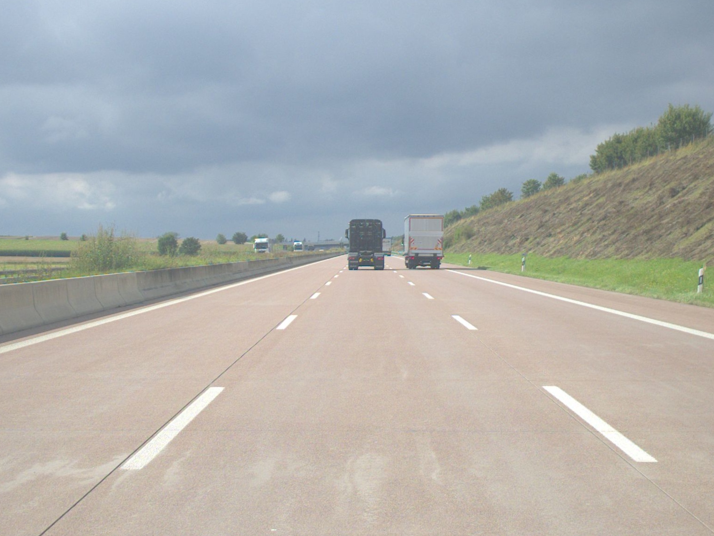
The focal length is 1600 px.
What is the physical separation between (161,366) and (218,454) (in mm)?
8242

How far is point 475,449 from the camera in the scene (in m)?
12.0

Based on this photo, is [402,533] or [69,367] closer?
[402,533]

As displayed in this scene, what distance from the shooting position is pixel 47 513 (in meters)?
9.06

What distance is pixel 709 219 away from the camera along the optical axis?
261 ft

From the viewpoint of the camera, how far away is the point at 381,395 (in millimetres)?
16258

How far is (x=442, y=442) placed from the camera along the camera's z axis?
40.6ft

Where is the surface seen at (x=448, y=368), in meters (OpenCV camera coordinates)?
(1.13, 1.23, 19.78)

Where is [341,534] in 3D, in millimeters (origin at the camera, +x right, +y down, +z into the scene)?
(-83, 1403, 8509)

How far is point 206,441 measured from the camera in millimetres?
12367

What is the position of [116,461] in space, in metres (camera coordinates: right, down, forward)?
(-1.68, 1.35, 11.23)

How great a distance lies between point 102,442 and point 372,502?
3391 millimetres

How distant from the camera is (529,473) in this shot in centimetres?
1077

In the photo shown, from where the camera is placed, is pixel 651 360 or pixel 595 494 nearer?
pixel 595 494

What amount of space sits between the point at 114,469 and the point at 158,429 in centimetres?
231

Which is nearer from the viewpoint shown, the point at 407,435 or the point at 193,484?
the point at 193,484

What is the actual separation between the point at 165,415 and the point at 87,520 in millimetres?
5290

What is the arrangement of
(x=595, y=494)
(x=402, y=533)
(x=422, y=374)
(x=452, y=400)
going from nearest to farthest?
(x=402, y=533), (x=595, y=494), (x=452, y=400), (x=422, y=374)

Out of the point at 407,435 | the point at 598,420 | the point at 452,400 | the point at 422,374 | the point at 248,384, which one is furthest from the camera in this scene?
the point at 422,374

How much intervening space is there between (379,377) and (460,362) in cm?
239

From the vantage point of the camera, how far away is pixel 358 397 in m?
16.0

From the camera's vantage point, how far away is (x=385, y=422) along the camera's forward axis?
1375 cm

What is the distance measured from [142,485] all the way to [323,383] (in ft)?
24.5
